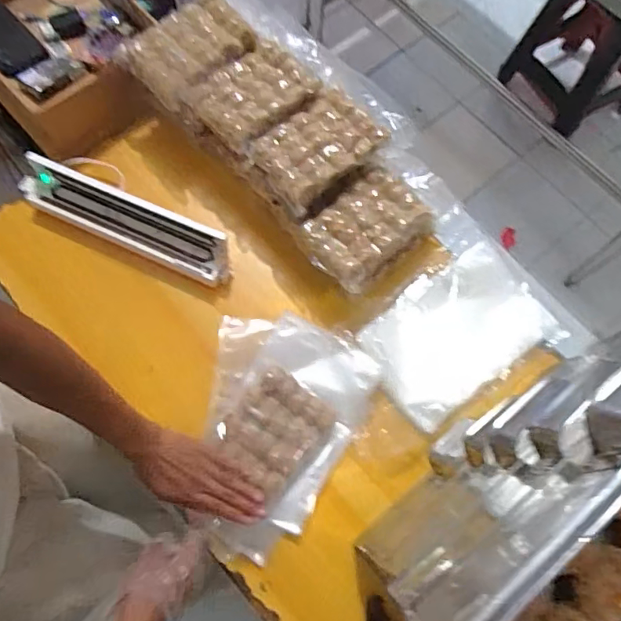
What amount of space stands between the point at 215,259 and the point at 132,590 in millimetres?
470

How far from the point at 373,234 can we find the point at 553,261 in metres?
1.16

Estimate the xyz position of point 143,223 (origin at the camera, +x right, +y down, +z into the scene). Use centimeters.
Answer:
(-26.7, -13.9, 83.6)

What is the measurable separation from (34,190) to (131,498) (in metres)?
0.55

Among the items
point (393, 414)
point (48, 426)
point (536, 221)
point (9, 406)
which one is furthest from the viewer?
point (536, 221)

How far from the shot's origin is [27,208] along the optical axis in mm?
868

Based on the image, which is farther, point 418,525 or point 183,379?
point 183,379

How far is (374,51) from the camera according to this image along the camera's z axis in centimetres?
196.4

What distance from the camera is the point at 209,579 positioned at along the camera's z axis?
1.35 m

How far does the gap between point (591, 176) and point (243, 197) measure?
1.30 meters

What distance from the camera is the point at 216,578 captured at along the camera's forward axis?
134.8 centimetres

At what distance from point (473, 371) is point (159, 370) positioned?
0.50 meters

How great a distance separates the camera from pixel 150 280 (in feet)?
2.81

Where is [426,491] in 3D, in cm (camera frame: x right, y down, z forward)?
(16.4, 25.7, 74.1)

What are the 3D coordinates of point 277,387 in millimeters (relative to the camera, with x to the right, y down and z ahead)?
(-47, 112, 758)

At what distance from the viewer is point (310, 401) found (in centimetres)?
75.7

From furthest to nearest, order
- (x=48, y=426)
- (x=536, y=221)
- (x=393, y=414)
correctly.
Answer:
(x=536, y=221)
(x=393, y=414)
(x=48, y=426)

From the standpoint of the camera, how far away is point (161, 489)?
0.68 metres

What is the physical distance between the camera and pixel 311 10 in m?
1.89

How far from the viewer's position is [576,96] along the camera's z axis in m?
1.79

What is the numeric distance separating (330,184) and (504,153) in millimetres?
1290

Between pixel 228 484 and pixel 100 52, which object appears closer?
pixel 228 484

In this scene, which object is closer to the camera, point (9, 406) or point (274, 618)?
point (9, 406)
